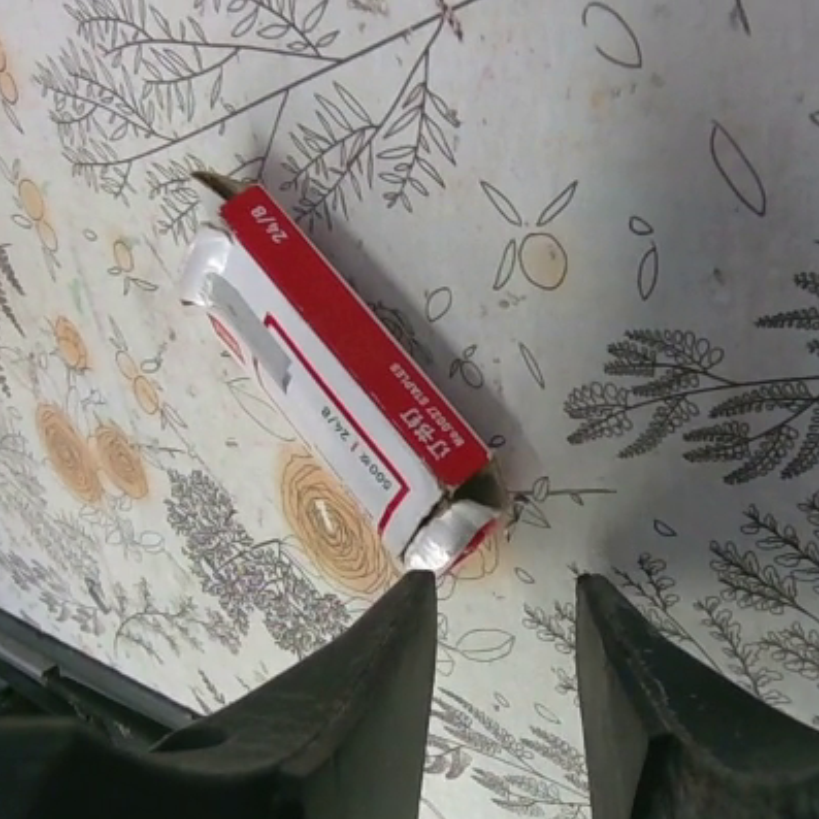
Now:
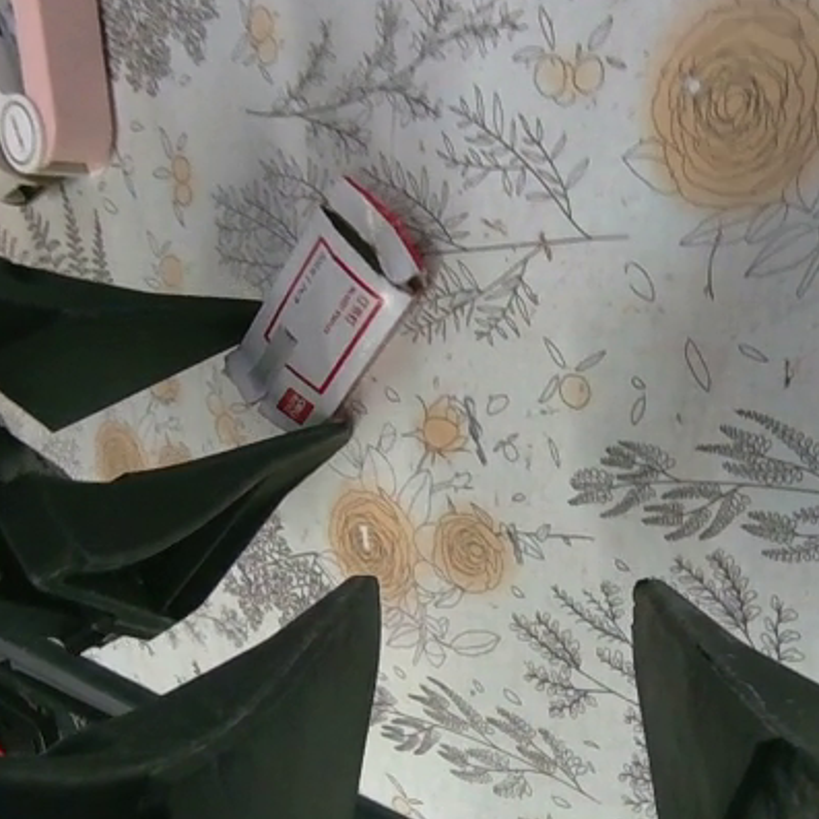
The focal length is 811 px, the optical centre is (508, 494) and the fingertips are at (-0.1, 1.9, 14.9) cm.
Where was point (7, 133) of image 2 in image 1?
out of view
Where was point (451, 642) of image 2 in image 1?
[456, 645]
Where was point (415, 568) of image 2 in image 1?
[390, 552]
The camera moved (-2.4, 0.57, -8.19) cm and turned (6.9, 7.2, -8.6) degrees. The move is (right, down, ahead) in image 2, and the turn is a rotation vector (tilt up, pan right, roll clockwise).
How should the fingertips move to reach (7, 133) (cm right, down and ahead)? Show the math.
Match in image 1: out of view, so can't triangulate
Depth by eye ≈ 28.4 cm
Right of the camera ≈ -17.8 cm
Down from the camera ≈ -12.9 cm
Offset = (right, down, depth) - fingertips = (-17.8, -12.9, 28.4) - (-0.1, 1.9, 14.9) = (-17.7, -14.8, 13.5) cm
Between the fingers? no
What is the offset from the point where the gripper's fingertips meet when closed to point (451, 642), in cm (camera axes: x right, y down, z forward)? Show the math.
Match in image 1: (456, 645)
Lens distortion: small
Corrected for the turn = (456, 645) rotated by (-6.9, -7.2, 8.6) degrees = (319, 734)
Disparity in x = 319 - 451 = -132 px
Pixels from centre = 319 - 508 = -189 px
Depth = (focal length * move right - pixels from centre * move ahead) / disparity = (811 * (-2.4) - (-189) * (-8.19)) / (-132) = (-1946.4 - 1547.91) / (-132) = -3494.31 / (-132) = 26.5 cm
Right of the camera = (x - centre x) * depth / focal length = (451 - 508) * 26.5 / 811 = -1.9 cm
Down from the camera = (y - centre y) * depth / focal length = (642 - 494) * 26.5 / 811 = 4.8 cm
Offset = (right, down, depth) - fingertips = (-1.9, 4.8, 26.5) - (-0.1, 1.9, 14.9) = (-1.8, 2.9, 11.6) cm
Between the fingers? no
